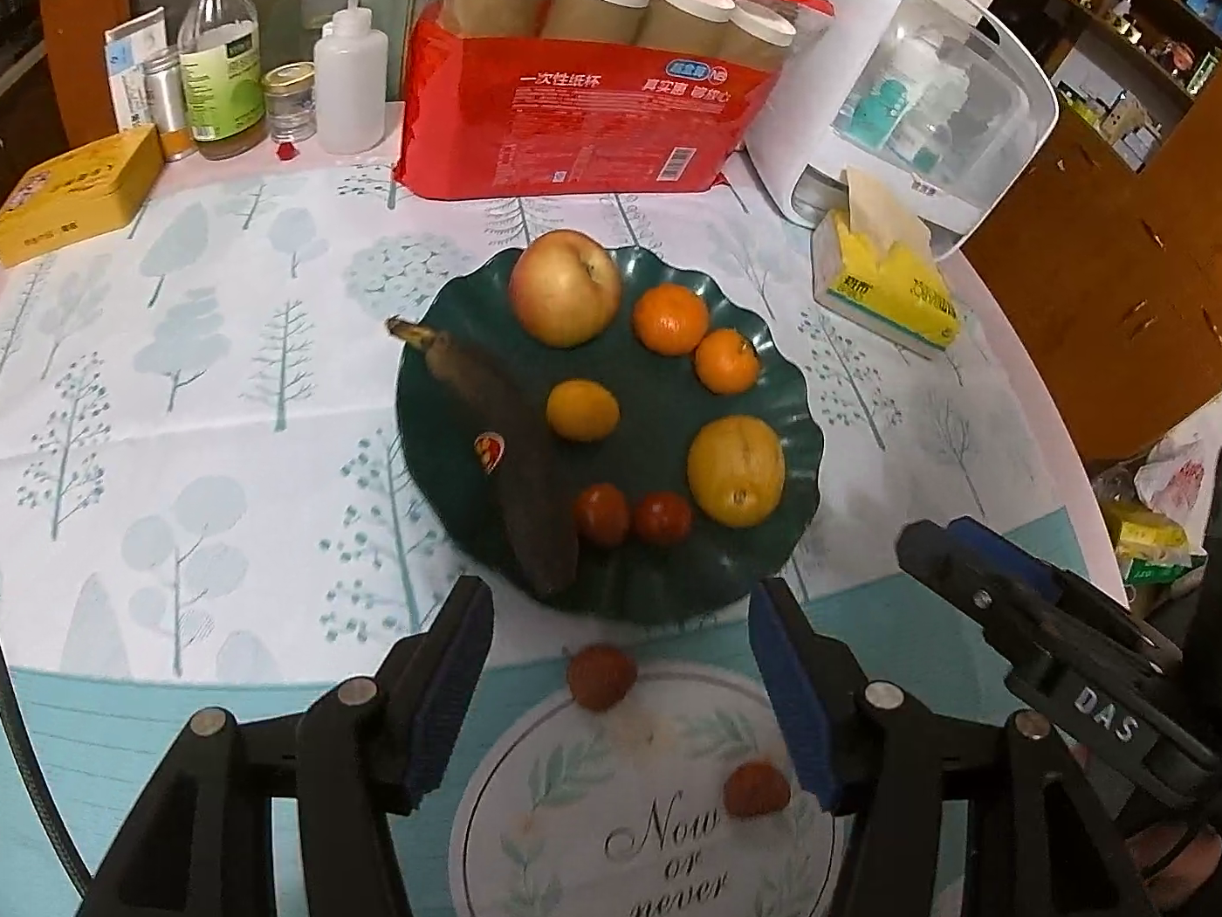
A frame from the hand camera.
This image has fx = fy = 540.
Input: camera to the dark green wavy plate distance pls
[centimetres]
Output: ~25.3 cm.
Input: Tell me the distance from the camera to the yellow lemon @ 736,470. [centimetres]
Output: ~25.5 cm.
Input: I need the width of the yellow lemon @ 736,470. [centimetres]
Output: ~5.0 cm.
